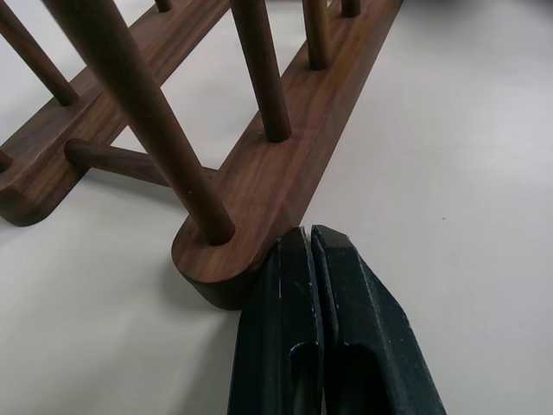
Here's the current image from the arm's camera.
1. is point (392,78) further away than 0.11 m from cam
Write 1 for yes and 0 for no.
1
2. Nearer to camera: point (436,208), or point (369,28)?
It looks like point (436,208) is nearer.
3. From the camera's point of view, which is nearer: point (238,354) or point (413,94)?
Point (238,354) is closer.
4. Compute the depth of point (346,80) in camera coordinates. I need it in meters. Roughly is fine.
It's 0.12 m away.
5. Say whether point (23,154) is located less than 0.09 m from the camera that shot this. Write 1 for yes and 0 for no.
0
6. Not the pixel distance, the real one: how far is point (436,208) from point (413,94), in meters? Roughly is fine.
Looks like 0.05 m.
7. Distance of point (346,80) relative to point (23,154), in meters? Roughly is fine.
Close to 0.12 m.
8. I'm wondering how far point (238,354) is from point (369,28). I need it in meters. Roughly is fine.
Around 0.13 m, point to point.
